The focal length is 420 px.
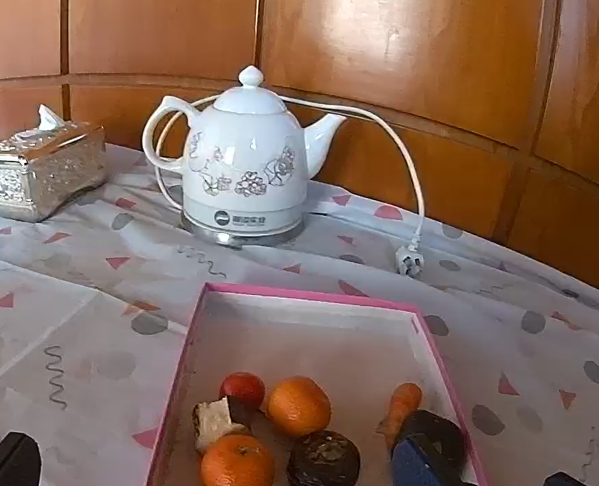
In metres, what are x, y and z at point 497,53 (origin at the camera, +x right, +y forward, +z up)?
(0.266, 0.470, 0.252)

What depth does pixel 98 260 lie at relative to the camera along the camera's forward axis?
1.328 ft

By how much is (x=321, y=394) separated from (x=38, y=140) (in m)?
0.48

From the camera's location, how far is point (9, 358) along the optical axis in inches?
10.09

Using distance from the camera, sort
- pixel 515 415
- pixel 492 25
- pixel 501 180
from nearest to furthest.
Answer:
pixel 515 415 → pixel 492 25 → pixel 501 180

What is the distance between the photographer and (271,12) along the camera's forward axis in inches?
21.00

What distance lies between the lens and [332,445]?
21.6 centimetres

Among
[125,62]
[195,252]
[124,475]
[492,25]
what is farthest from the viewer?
[125,62]

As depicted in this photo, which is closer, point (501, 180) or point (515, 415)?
point (515, 415)

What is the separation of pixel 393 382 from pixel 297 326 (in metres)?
0.09

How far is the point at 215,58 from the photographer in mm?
583

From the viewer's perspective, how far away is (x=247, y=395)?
0.24 m

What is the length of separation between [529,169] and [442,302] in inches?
10.41

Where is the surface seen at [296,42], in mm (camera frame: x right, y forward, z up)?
(8, 543, 279)

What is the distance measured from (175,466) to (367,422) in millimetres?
132

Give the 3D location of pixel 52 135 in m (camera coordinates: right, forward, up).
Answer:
(-0.322, 0.489, 0.158)

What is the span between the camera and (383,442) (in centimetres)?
25.2

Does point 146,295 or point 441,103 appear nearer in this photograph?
point 146,295

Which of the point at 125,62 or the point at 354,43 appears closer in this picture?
the point at 354,43

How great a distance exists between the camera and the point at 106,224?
1.564 ft

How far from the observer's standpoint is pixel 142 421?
0.772ft

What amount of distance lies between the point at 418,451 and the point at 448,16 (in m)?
0.54

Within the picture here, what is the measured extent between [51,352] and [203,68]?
1.569 ft
